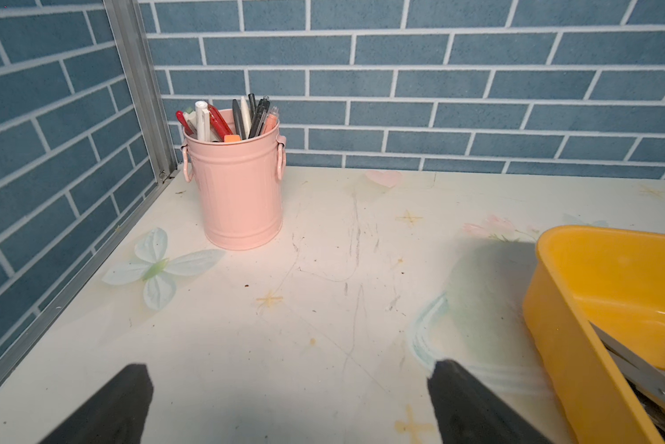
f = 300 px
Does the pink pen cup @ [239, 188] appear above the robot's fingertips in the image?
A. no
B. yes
B
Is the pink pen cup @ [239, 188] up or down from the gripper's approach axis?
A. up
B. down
B
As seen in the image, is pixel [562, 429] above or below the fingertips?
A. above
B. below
B
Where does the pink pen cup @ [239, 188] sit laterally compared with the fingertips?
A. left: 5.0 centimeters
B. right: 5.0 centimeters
A
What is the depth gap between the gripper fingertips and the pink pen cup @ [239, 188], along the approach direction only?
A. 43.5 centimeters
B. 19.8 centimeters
B
